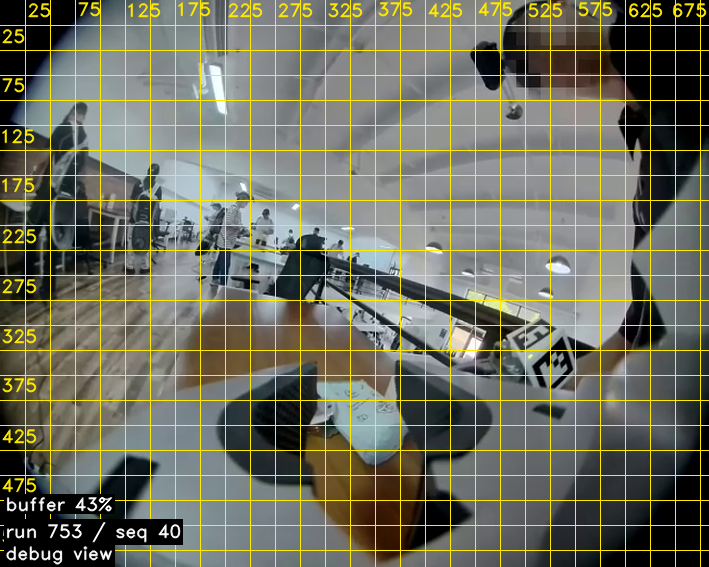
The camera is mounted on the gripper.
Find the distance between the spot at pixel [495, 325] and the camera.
roughly 0.42 metres
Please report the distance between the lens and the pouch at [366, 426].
roughly 0.20 metres
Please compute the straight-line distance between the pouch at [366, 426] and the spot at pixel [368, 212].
roughly 4.92 metres
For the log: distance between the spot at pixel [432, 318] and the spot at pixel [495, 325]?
roughly 5.43 metres
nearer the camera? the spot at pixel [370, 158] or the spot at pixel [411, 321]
the spot at pixel [370, 158]
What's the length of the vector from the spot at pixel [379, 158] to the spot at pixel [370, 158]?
roughly 0.21 metres
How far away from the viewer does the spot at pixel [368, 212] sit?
roughly 4.60 metres
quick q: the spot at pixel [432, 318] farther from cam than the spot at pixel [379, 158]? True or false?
true
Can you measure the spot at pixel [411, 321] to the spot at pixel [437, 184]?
roughly 4.29 metres
